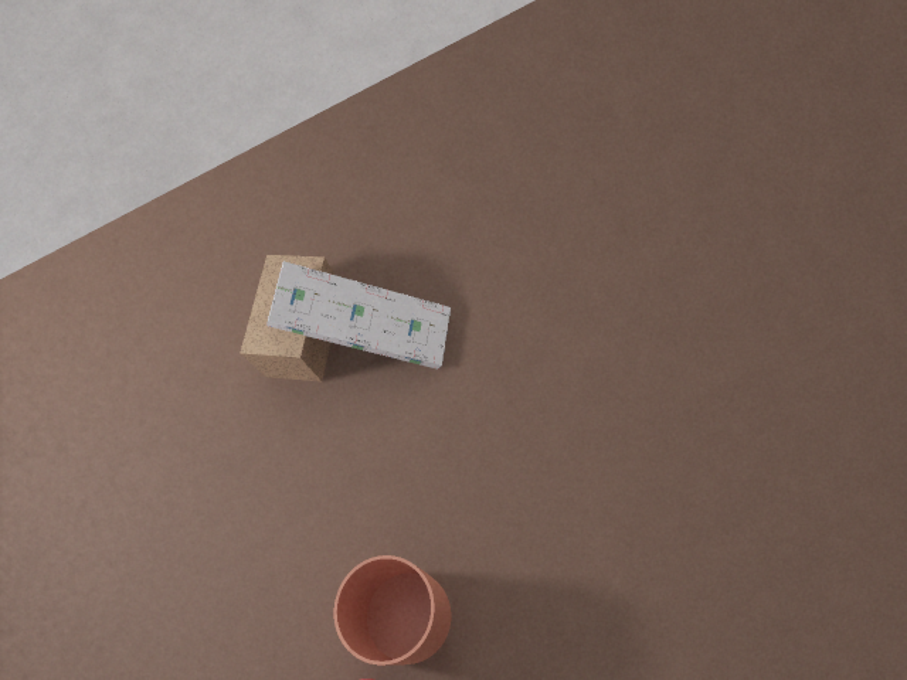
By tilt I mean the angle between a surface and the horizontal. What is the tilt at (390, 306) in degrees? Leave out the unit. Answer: 28
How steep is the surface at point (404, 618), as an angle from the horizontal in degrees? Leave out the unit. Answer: 0
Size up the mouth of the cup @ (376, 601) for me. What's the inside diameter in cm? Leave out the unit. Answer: 6.8
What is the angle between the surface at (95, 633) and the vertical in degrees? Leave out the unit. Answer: 90
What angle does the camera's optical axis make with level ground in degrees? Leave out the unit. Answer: 64
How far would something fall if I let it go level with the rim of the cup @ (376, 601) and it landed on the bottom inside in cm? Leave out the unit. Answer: 7.6
